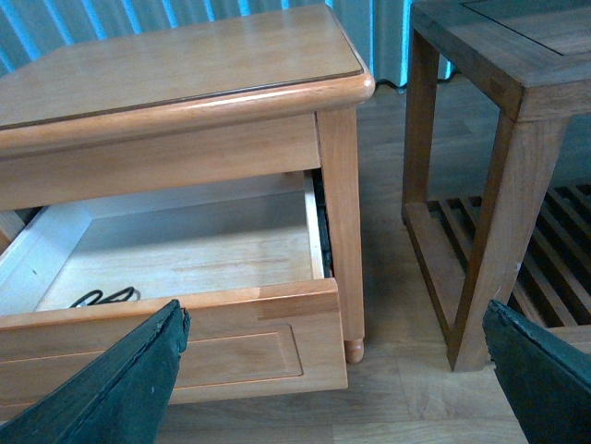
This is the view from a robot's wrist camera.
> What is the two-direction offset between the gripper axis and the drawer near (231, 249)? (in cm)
Left: 9.1 centimeters, down: 18.8 centimeters
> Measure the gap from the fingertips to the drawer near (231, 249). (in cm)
Roughly 37.5 centimeters
